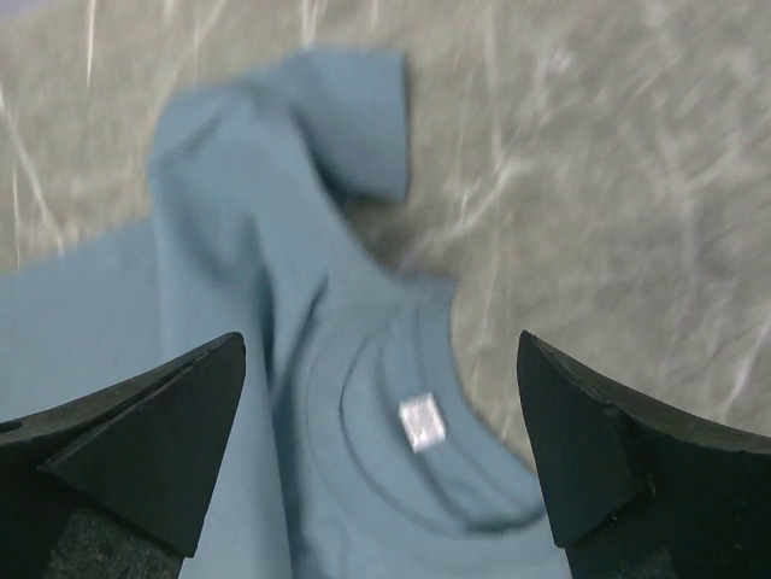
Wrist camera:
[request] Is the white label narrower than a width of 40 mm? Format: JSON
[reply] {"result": true}
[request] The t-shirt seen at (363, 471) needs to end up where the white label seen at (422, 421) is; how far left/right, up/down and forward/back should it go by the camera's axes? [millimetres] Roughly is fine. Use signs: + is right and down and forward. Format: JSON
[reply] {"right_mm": 35, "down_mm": -31, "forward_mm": -4}
